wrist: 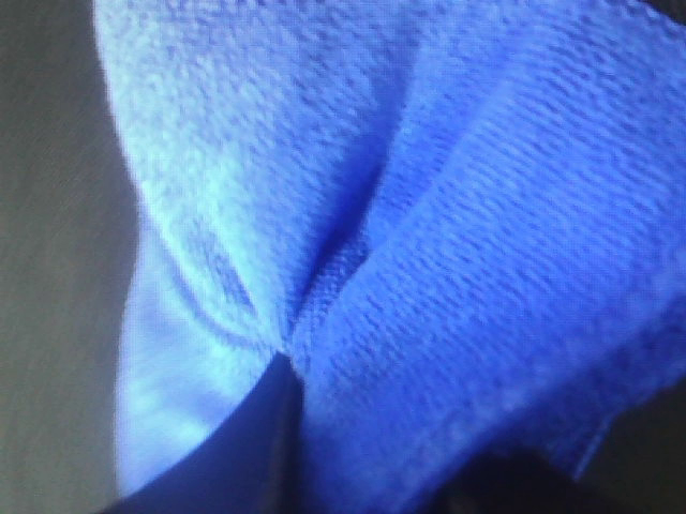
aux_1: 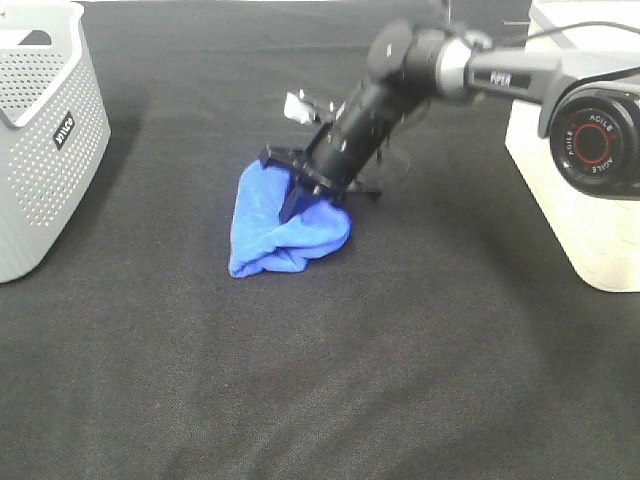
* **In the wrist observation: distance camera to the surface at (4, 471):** 22.9 cm.
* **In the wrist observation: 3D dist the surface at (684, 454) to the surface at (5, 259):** 21.2 cm.
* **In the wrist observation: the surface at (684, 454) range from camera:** 10.8 cm.
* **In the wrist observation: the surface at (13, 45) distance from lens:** 17.0 cm.
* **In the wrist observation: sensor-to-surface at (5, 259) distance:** 19.6 cm.
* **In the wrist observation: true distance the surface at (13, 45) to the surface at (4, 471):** 17.5 cm.
